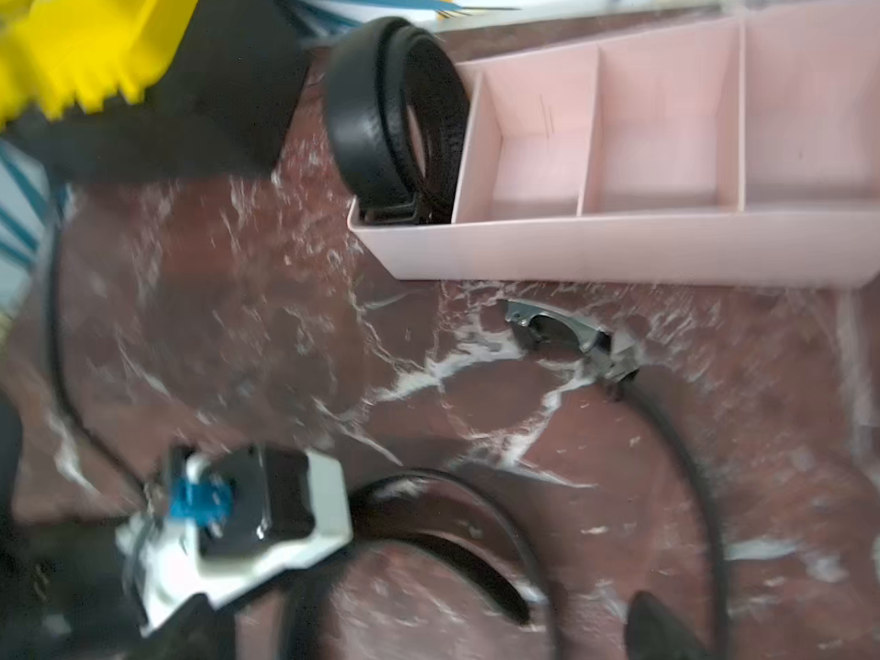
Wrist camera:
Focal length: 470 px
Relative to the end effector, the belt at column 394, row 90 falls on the left.
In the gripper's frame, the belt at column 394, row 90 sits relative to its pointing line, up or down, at 9 centimetres up.
